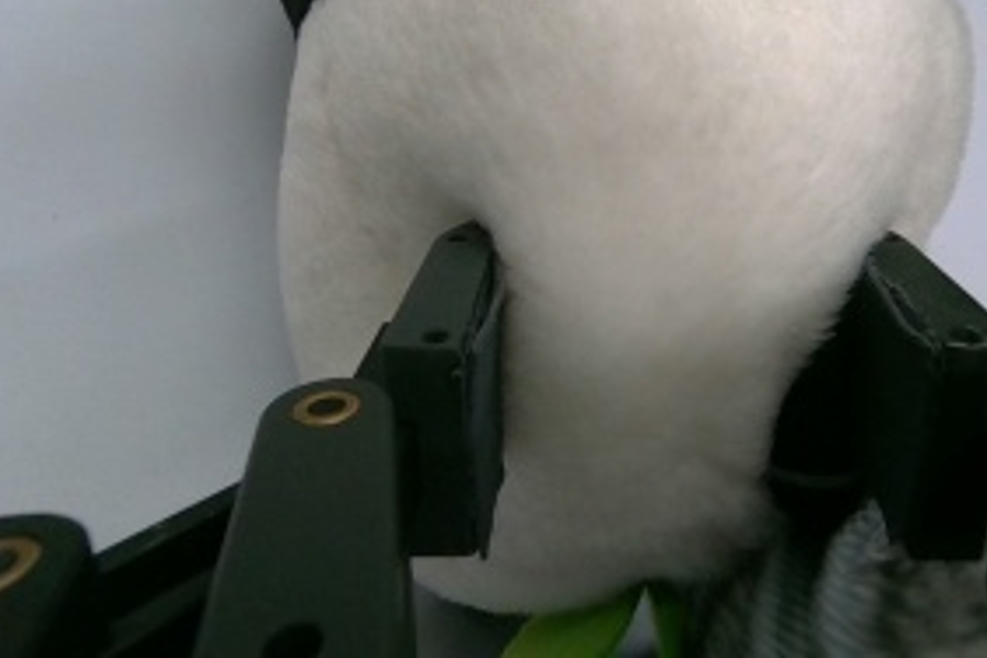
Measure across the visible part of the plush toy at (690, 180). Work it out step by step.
True size ≈ 10.4 cm
Opposite edges: (281, 227), (959, 150)
Apparent size = sqrt((959 - 281)^2 + (227 - 150)^2) = 682 px
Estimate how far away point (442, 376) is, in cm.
7.3
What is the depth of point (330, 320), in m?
0.12
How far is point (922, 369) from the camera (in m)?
0.07
